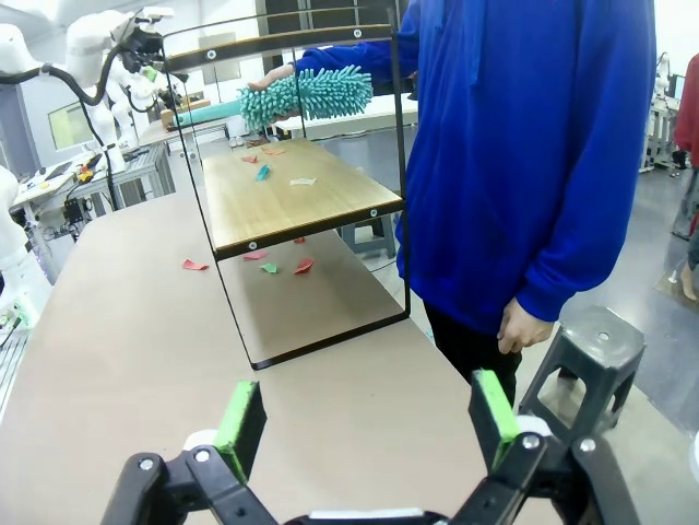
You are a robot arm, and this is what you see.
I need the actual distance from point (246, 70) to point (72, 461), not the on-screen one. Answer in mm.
6751 mm.

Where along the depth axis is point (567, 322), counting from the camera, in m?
1.022 m.

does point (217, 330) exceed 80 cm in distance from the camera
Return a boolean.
False

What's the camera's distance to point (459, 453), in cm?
32.3 cm.

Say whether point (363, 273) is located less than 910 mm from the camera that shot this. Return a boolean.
True

